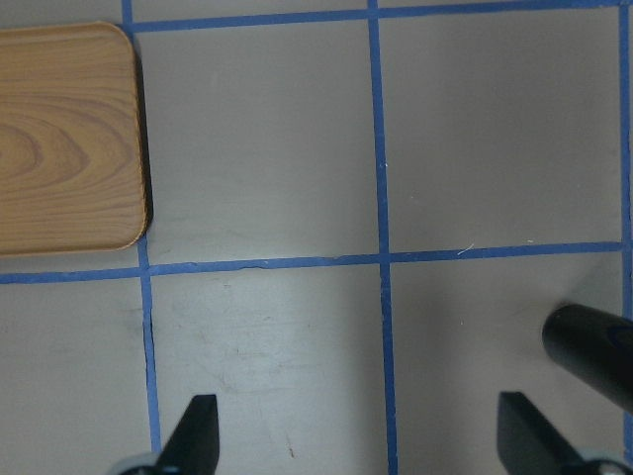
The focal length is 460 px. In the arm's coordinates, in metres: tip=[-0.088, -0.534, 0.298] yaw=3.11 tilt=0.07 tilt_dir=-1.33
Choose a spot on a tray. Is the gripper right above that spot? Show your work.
Tray: at (59, 139)
Where the gripper would land: (337, 284)
Gap right in the picture ≈ -0.273 m
Gap up in the picture ≈ 0.148 m
Picture right, in the arm's axes = (cos(yaw), sin(yaw)) = (cos(3.11), sin(3.11)) = (-1.000, 0.032)
Picture up, in the arm's axes = (-sin(yaw), cos(yaw)) = (-0.032, -1.000)
Move = gap right · picture right + gap up · picture up = -0.273 · (-1.000, 0.032) + 0.148 · (-0.032, -1.000) = (0.268, -0.157) m
Target = tip + move = (-0.088, -0.534) + (0.268, -0.157) = (0.180, -0.691) m
Distance to move = √(0.268² + (-0.157)²) = 0.311 m
Lined up (within 0.02 m)? 0.311 ≥ 0.02, so no
